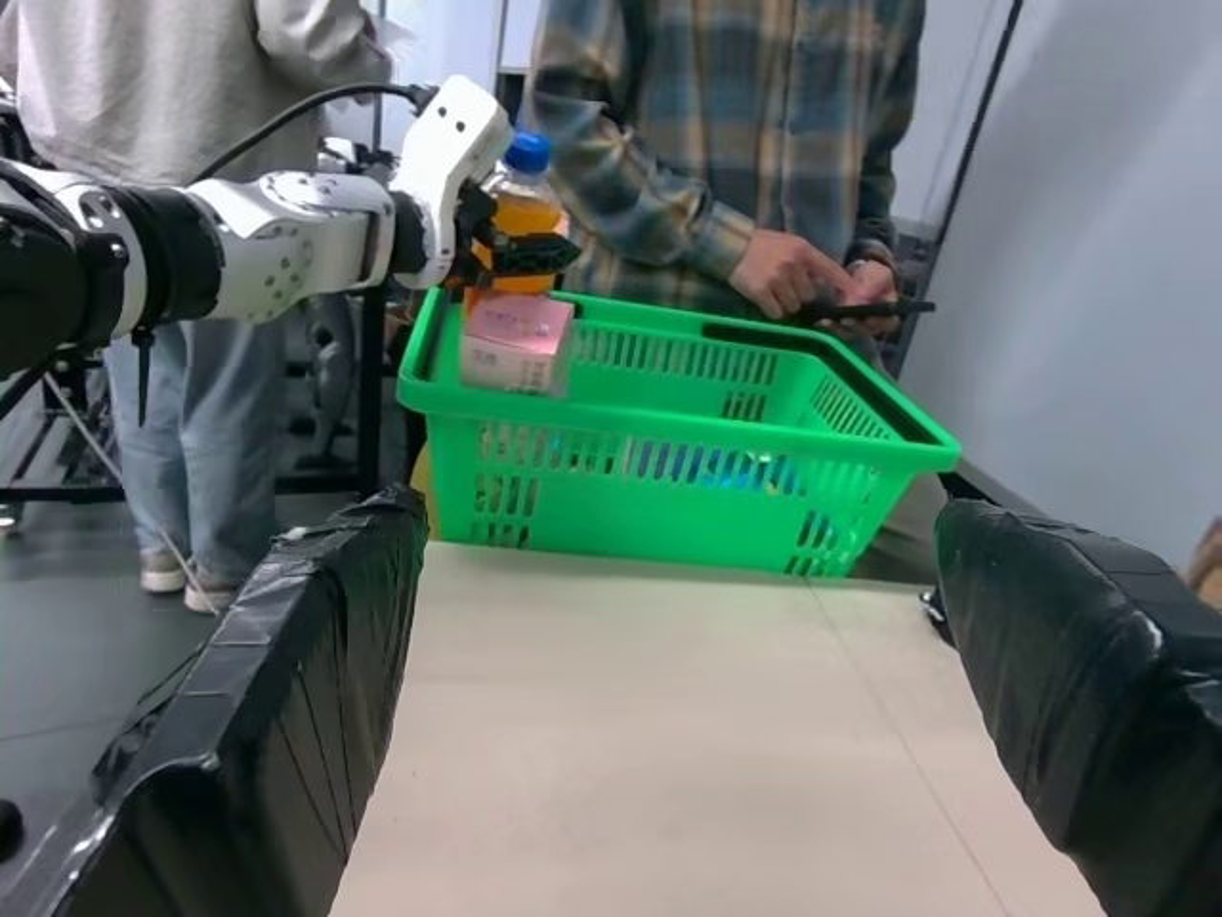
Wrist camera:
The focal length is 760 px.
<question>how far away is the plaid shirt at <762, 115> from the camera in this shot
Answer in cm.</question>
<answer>Roughly 86.8 centimeters</answer>
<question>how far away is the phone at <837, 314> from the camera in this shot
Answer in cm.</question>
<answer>Roughly 84.5 centimeters</answer>
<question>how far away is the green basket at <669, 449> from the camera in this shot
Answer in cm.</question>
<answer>Roughly 54.1 centimeters</answer>
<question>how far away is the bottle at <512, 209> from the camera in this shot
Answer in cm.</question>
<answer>Roughly 48.2 centimeters</answer>
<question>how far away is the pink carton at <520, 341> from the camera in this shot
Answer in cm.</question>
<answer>Roughly 49.8 centimeters</answer>
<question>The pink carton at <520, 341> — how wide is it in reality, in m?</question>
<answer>Roughly 0.074 meters</answer>
